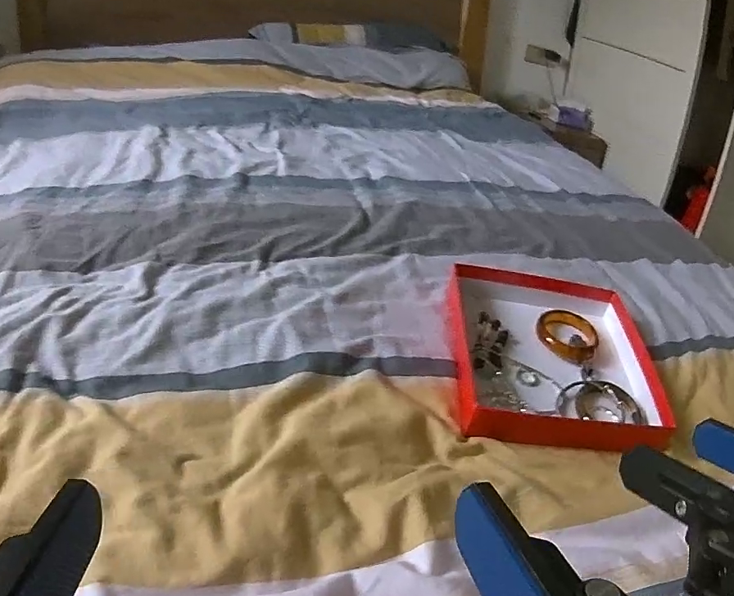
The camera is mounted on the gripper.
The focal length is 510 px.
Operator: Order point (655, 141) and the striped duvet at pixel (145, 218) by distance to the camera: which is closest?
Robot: striped duvet at pixel (145, 218)
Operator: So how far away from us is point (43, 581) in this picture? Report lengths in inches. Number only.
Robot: 2.7
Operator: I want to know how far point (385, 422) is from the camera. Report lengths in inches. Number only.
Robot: 14.8
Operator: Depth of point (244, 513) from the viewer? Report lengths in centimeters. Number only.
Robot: 28.8
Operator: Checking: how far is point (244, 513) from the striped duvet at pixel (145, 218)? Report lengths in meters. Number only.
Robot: 0.465
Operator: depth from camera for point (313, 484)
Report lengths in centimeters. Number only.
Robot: 32.0
